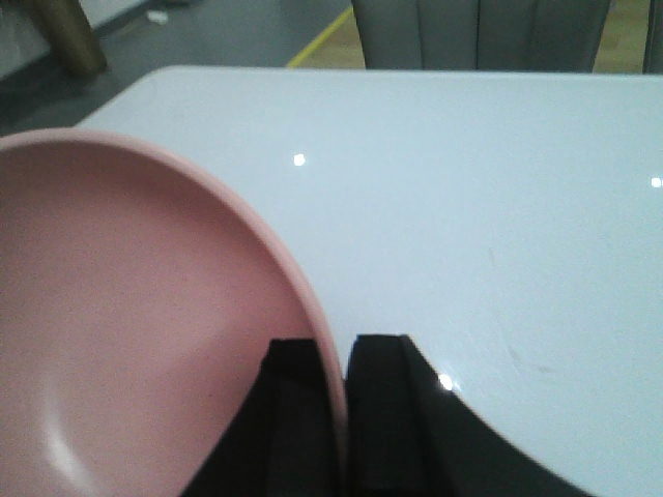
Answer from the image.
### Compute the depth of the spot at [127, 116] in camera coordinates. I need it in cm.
Approx. 71.8 centimetres.

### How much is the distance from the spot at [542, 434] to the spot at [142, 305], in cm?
Approx. 25.3 centimetres.

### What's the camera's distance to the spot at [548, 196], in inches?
Approx. 17.5 inches.

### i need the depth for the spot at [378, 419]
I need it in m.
Approx. 0.092 metres.

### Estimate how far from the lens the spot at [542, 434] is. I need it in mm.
Approx. 303 millimetres.

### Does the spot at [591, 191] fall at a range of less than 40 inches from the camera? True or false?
True.

